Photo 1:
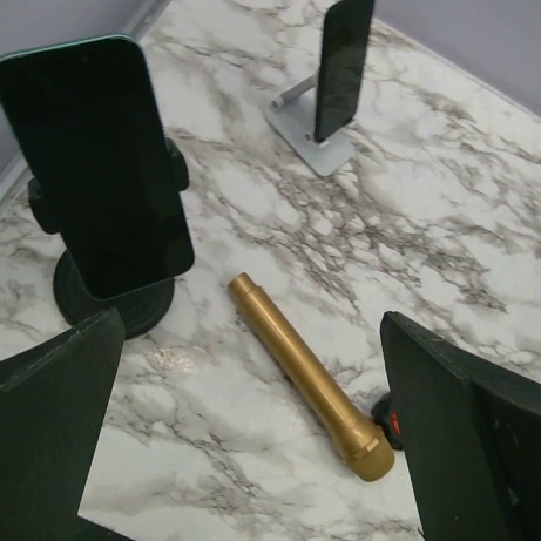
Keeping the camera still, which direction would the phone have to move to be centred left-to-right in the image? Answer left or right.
Right

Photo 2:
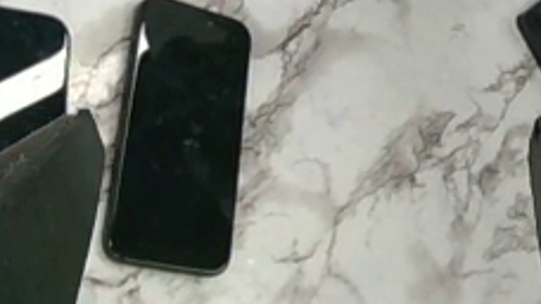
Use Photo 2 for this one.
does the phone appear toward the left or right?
Left

